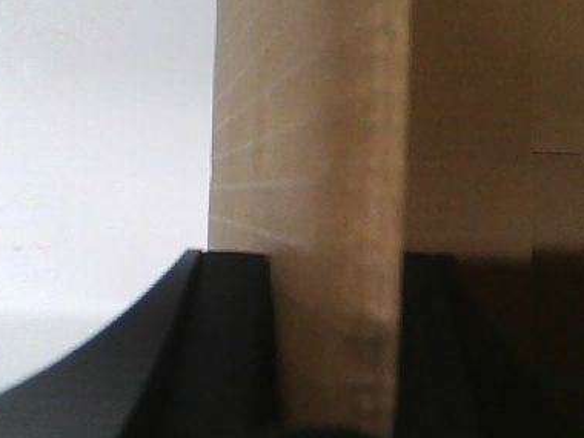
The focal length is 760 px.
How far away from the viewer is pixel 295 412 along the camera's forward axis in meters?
0.092

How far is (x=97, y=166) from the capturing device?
14.50 inches

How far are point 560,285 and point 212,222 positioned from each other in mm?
169

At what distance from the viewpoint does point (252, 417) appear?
0.269ft

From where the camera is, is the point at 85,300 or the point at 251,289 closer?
the point at 251,289

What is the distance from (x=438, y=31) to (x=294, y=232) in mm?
275

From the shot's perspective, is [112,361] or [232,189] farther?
[232,189]

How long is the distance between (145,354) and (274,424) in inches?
0.76

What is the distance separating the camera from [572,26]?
0.365 m

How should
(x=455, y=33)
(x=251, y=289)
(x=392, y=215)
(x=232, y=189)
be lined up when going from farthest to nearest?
(x=455, y=33) > (x=232, y=189) > (x=251, y=289) > (x=392, y=215)

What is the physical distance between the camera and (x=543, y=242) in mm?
364

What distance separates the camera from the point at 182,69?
375mm

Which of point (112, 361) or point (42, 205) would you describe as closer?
point (112, 361)

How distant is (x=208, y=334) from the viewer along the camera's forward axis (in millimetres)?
94

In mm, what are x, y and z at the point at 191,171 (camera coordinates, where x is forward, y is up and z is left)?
(375, 24, 50)

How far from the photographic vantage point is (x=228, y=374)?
8.7 centimetres

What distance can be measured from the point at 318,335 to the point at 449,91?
28.5cm

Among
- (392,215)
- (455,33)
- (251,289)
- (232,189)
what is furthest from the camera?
(455,33)

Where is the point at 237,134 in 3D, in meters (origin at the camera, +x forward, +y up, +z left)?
(0.207, 0.023, 0.015)

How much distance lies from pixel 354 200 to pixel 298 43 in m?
0.033

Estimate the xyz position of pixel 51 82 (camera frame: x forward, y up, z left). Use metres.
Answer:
(0.365, 0.066, 0.117)

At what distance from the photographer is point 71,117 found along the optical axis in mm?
367

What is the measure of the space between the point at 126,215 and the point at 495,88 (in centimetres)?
18.8
